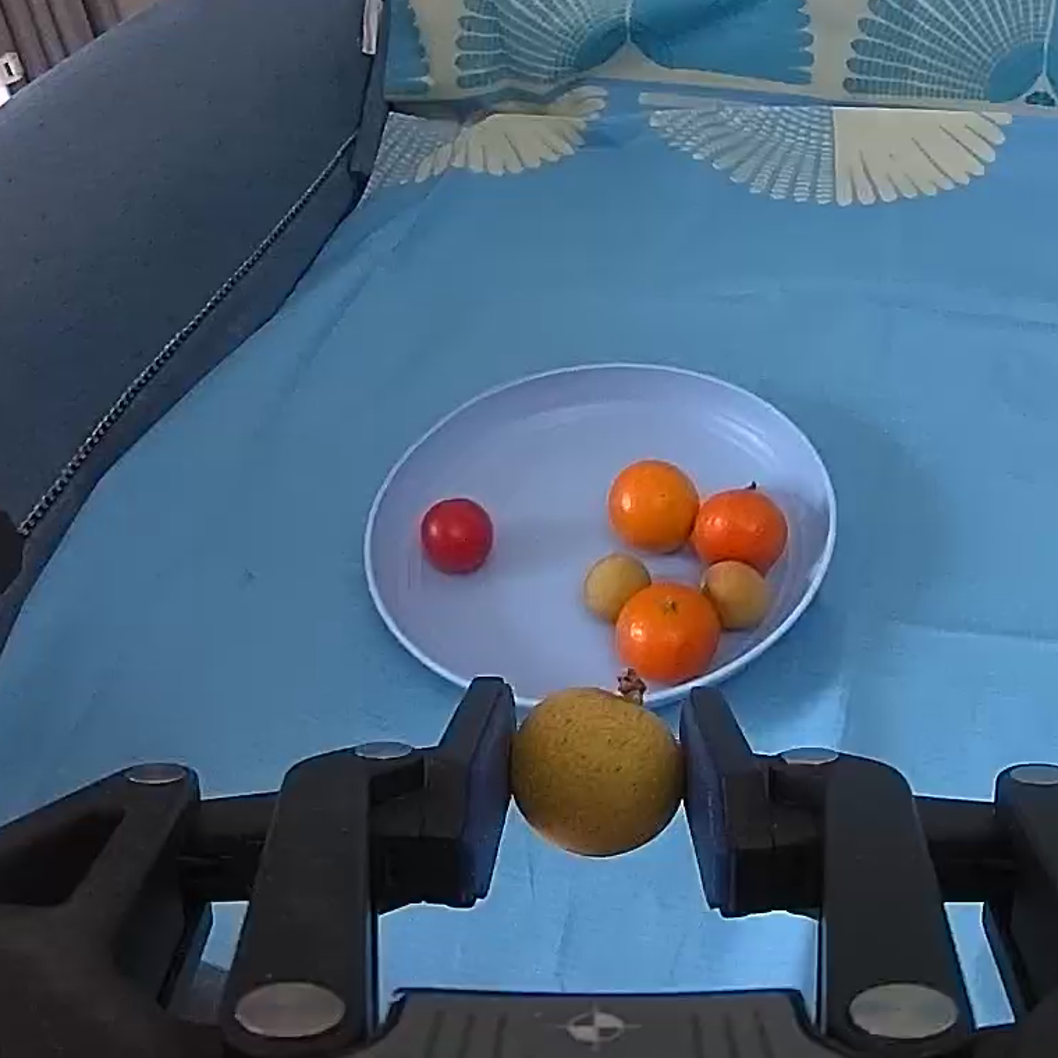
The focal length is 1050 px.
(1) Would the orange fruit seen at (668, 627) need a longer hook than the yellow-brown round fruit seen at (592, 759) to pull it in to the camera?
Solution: Yes.
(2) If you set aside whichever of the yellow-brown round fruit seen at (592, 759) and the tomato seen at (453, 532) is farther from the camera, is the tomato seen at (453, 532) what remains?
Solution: No.
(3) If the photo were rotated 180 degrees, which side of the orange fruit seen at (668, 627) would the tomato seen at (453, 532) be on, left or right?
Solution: Right.
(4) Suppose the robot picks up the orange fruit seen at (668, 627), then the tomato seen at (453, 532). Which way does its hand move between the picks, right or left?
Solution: Left.
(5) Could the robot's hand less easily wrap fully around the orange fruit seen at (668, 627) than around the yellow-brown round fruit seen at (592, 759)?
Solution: Yes.
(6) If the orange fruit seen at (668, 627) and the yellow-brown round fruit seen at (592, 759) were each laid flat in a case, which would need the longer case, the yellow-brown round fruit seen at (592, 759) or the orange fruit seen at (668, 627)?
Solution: The orange fruit.
